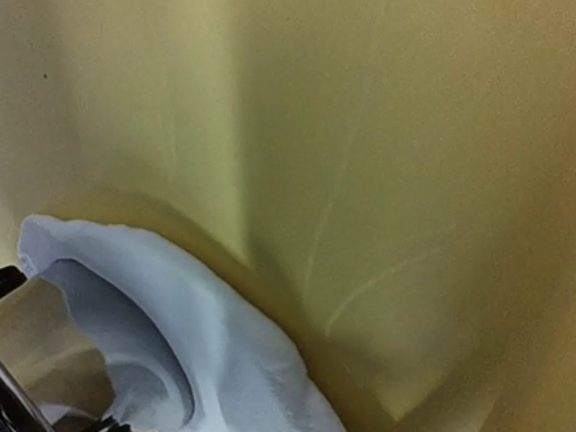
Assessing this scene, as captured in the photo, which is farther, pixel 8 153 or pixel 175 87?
pixel 8 153

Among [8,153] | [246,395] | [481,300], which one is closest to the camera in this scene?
[481,300]

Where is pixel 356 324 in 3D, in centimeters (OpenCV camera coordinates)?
(1.1, 1.7, 7.3)

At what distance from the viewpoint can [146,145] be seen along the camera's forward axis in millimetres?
77

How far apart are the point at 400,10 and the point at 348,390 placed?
0.065 meters

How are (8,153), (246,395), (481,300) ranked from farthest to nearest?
(8,153) > (246,395) > (481,300)

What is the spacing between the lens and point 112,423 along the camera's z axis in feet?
0.281

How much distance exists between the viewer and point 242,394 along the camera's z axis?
0.266 feet

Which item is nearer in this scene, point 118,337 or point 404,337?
point 404,337

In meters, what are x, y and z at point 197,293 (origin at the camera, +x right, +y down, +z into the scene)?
(-0.015, 0.013, 0.078)

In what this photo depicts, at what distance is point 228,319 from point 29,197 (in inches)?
2.87

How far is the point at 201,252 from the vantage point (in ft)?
0.272

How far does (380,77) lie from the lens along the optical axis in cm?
5.1

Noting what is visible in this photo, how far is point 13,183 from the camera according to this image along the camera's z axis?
11.5cm

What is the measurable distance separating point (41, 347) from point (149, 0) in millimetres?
66

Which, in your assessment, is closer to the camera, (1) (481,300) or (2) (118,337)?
(1) (481,300)

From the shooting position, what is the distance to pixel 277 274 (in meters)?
0.076

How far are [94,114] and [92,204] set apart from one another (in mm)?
23

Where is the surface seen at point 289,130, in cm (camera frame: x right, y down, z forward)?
(0.0, -1.1, 6.1)

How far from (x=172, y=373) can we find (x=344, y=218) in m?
0.052

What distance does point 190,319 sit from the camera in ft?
0.269

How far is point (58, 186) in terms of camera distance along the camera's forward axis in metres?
0.101

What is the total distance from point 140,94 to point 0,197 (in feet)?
0.273
